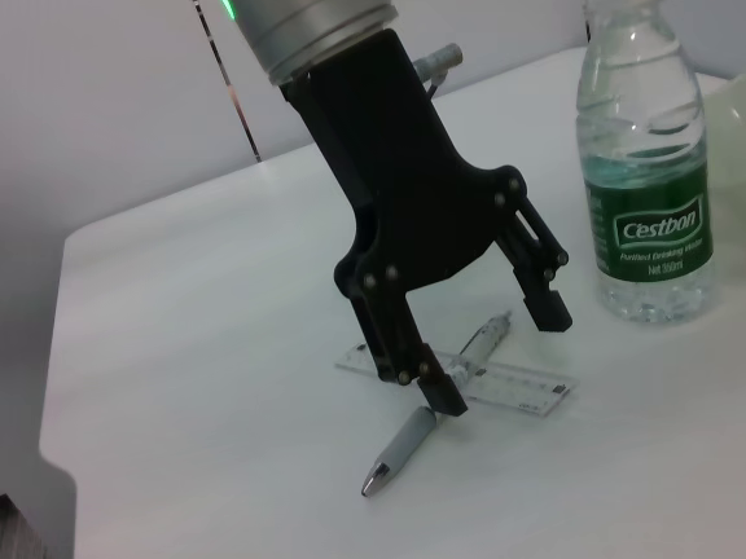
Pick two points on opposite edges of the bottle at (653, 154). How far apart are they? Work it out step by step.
Physical size ~ 5.7 cm
Edges: (581, 159), (706, 152)
Size in pixels = sqrt((706 - 581)**2 + (159 - 152)**2) = 125 px
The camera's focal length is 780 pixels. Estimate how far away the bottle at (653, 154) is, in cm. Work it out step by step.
Distance from the camera = focal length * physical size / size in pixels = 780 * 5.7 / 125 = 35.6 cm
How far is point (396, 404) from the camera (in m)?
0.409
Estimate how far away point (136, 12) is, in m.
0.733
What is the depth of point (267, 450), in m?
0.403
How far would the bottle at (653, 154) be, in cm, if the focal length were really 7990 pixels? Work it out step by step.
Distance from the camera = focal length * physical size / size in pixels = 7990 * 5.7 / 125 = 364.3 cm
